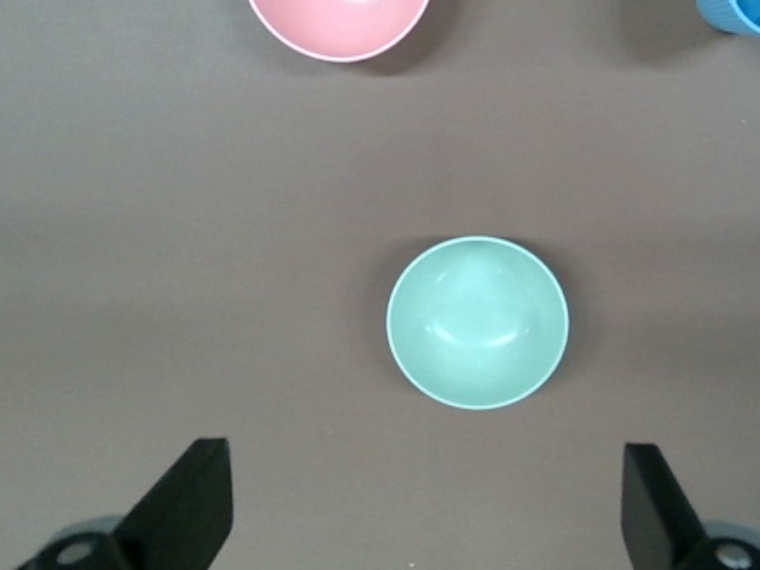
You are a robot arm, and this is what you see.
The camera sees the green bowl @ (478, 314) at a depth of 55 centimeters.
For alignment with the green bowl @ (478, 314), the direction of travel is right.
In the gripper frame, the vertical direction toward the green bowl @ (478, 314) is down.
